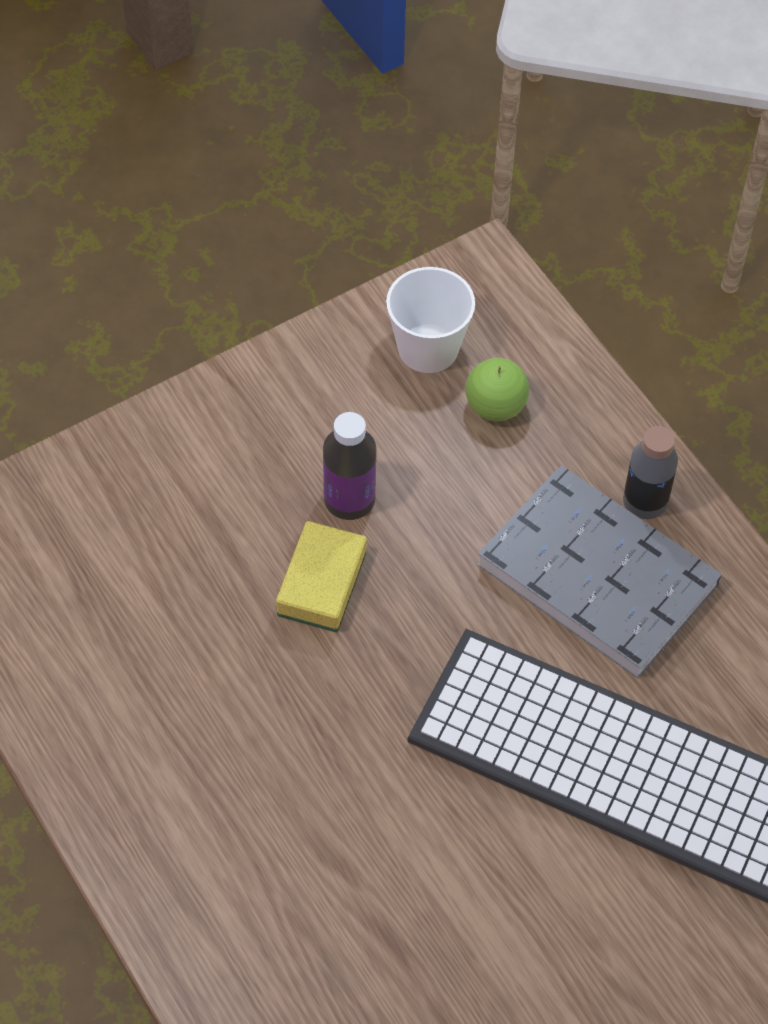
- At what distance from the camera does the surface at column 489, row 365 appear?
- ~2.22 metres
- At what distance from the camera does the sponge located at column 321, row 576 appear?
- ~2.12 metres
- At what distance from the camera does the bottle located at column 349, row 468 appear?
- ~2.11 metres
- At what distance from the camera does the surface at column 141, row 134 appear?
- ~3.66 metres
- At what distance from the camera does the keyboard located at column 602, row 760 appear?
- ~2.04 metres
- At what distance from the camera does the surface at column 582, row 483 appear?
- ~2.19 metres
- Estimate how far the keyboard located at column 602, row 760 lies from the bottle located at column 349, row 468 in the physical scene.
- ~0.37 metres
